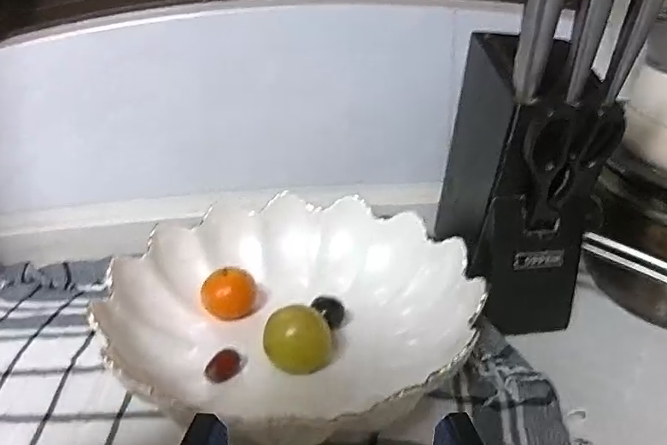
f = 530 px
Prompt: Compared with 8 cm, is the green fruit at <297, 339> narrower?
Response: yes

Prompt: Imagine someone sliding the black knife block at <527, 173> over to the green fruit at <297, 339>. Right or left, in the image?
Response: left

Prompt: Toward the red grape: must the black knife block at <527, 173> shift left or right in the frame?
Response: left

Prompt: hey, in this photo is the white scalloped bowl at <365, 242> on the left or right side of the black knife block at <527, 173>?
Response: left

